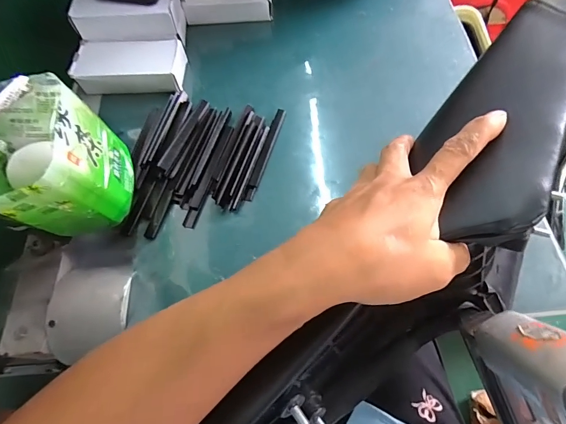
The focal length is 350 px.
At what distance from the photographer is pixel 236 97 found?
17.51 inches

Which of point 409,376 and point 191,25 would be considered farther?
point 191,25

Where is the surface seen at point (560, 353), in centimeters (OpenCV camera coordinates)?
(15.0, 7.6, 17.8)

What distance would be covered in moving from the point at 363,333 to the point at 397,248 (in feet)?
0.455

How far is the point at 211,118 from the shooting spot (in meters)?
0.426

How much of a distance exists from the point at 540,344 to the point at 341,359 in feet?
0.438

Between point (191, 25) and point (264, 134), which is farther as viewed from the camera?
point (191, 25)

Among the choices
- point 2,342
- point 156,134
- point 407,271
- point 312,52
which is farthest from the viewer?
point 312,52

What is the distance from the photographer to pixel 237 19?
522 millimetres

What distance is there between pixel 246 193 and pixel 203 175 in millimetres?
54

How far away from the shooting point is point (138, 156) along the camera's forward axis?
40.1 cm

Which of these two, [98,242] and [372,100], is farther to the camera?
[372,100]

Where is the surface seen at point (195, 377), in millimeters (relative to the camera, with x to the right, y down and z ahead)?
(-43, 82, 173)

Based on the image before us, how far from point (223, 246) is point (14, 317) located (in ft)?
0.658

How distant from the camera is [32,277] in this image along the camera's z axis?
360mm

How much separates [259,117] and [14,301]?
310mm

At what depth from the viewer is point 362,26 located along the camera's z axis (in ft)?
1.653

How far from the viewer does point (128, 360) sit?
0.163 metres

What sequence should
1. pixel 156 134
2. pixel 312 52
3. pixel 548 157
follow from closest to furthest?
1. pixel 548 157
2. pixel 156 134
3. pixel 312 52

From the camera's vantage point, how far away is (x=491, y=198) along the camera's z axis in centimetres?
18.5

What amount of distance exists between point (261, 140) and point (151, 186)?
133 millimetres

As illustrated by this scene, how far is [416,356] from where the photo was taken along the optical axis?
43.7 centimetres

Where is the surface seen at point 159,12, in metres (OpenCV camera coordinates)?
(-0.152, -0.248, 0.439)
